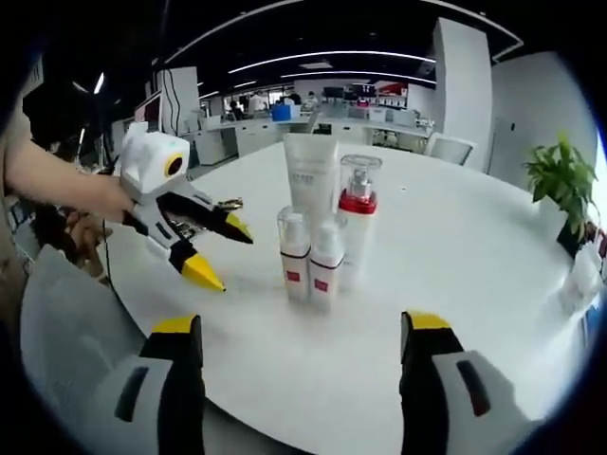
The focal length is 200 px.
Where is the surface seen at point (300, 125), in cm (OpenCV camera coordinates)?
(-1.4, -142.1, 253.3)

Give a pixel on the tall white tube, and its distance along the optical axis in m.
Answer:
[312, 180], 0.202 m

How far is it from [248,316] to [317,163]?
0.645 feet

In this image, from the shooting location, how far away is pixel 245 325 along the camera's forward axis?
216 mm

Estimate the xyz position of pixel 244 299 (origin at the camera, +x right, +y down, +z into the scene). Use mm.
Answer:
(-77, 97, 250)

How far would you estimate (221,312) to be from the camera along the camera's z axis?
23.1cm

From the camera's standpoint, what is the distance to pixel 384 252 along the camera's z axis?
0.31 m

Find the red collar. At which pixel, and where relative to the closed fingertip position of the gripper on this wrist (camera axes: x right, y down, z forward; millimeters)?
[358,204], offset (44, -78, 59)

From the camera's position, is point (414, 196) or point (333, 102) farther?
point (333, 102)

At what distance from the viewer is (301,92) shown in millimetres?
4475

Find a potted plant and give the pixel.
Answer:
[560, 180]

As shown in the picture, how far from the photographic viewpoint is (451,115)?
1.62 metres

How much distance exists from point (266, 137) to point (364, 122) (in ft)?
4.55

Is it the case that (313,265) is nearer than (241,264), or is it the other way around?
(313,265)

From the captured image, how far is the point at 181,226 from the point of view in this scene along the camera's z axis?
1.321 feet

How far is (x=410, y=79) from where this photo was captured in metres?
3.49

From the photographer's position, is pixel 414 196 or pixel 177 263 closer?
pixel 177 263

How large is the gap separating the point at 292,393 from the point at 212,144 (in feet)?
12.79

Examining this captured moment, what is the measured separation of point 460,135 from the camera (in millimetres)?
1710

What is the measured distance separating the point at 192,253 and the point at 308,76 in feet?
18.51
